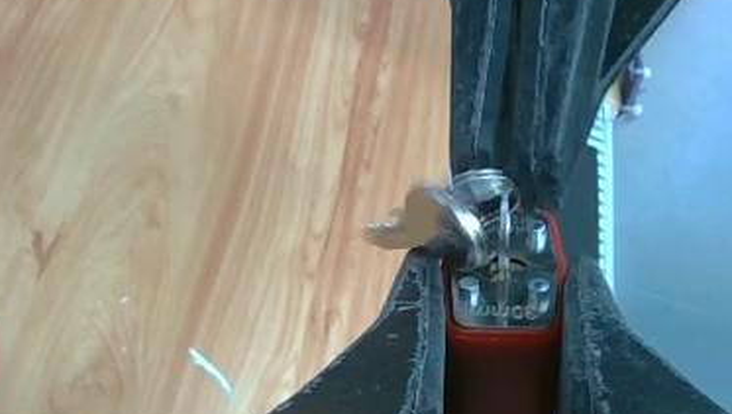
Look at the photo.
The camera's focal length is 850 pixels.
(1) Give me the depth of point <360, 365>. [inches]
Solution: around 3.7in
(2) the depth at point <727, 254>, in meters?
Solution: around 0.614m
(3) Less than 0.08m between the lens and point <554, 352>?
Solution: no
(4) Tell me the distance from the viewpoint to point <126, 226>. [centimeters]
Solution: around 45.8cm
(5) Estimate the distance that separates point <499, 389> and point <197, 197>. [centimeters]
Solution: around 37.6cm
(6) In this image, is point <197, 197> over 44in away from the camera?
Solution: no
